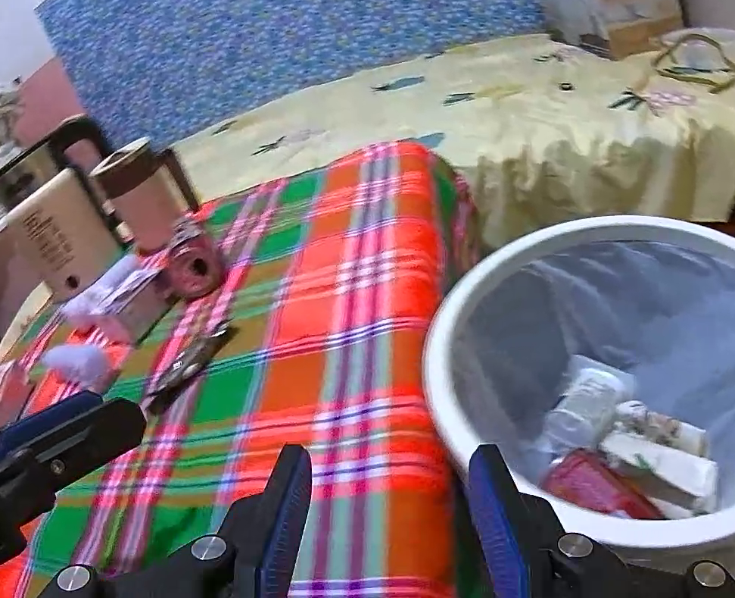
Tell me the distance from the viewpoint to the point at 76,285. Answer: Its depth is about 55.9 centimetres.
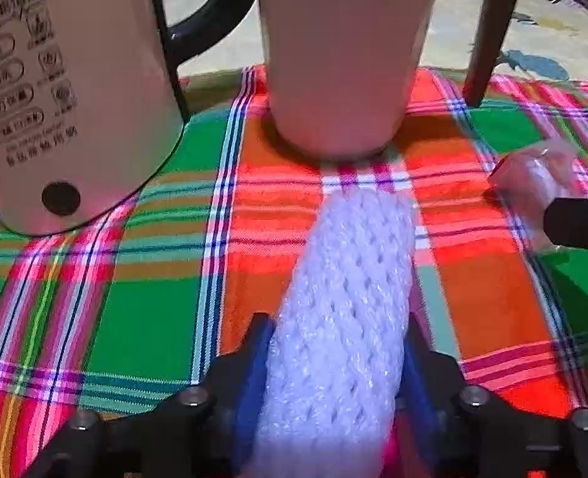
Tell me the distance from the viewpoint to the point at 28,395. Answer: Its depth is about 10.8 centimetres.
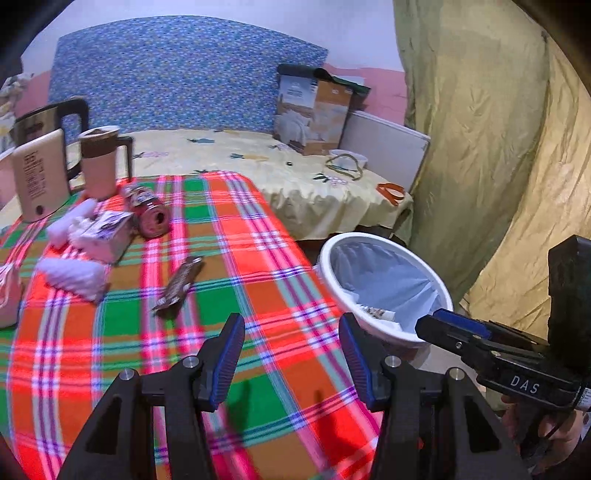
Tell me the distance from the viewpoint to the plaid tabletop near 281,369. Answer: Its depth is about 18.2 centimetres.
